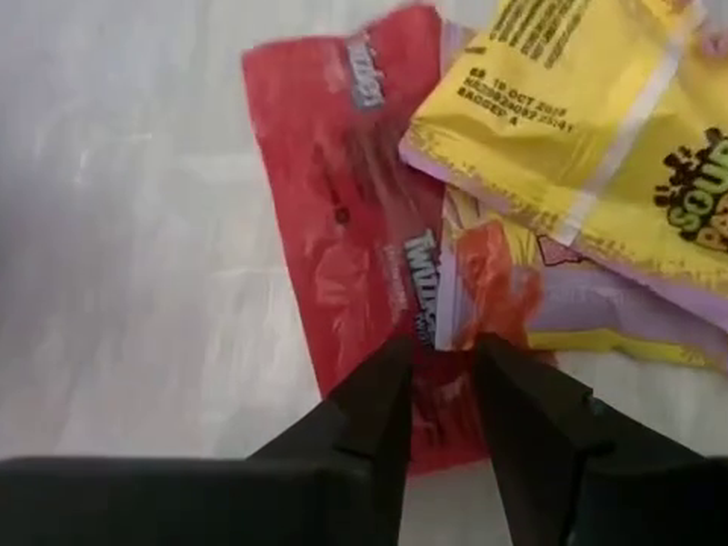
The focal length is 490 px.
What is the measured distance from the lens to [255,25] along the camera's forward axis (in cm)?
14.1

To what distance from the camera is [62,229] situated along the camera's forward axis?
136 millimetres

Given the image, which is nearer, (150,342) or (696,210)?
(696,210)

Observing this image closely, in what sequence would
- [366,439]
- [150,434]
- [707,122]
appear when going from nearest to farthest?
[366,439] → [707,122] → [150,434]

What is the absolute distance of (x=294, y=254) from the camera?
0.120 m

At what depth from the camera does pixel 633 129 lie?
0.092 metres

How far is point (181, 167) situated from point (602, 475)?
122 millimetres

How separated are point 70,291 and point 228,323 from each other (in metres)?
0.043

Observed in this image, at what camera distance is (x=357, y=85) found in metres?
0.123

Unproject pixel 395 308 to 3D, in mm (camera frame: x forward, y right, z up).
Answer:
(112, 7, -8)

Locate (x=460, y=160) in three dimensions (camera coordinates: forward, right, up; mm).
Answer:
(105, 21, 24)

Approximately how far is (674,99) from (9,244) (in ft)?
0.533

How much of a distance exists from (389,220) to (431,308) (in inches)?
0.90

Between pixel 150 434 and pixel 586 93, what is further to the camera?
pixel 150 434

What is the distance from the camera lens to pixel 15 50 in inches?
5.93

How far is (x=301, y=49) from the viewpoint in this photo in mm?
128

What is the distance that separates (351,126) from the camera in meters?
0.121

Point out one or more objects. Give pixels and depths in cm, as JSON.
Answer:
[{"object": "red packet", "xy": [354, 226], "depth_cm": 11.8}]
